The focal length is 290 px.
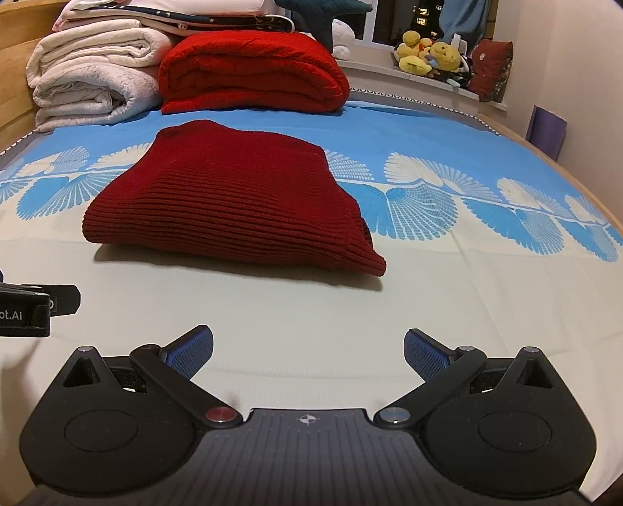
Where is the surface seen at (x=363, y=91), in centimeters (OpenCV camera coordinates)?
(22.4, -70.0, 112.6)

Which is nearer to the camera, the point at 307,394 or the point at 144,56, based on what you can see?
the point at 307,394

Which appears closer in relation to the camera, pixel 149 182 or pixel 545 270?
pixel 149 182

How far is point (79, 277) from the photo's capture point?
25.4 centimetres

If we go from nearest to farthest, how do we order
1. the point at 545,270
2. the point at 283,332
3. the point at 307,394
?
the point at 307,394
the point at 283,332
the point at 545,270

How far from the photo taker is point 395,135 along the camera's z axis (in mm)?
705

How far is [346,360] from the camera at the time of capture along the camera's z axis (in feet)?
0.740

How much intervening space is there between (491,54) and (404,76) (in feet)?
1.669

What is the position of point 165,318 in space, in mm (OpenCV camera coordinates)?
(-130, 57, 236)

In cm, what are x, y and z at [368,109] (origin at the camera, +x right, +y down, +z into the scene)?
(19.1, -48.8, 90.2)

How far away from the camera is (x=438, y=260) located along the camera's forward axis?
0.334m

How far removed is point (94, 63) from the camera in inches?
22.27

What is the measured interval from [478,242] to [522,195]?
1.085 feet

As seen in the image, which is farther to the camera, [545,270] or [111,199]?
[545,270]

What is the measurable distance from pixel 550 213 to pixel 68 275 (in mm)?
878

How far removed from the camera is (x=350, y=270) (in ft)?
0.929

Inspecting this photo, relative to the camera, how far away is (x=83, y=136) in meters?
0.599

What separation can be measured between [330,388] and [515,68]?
1.622m

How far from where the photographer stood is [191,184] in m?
0.263

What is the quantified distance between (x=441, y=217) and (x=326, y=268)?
219 mm

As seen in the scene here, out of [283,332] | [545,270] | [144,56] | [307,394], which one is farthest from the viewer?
[144,56]

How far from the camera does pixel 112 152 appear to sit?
50.7cm

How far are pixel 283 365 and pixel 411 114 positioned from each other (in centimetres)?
99.6
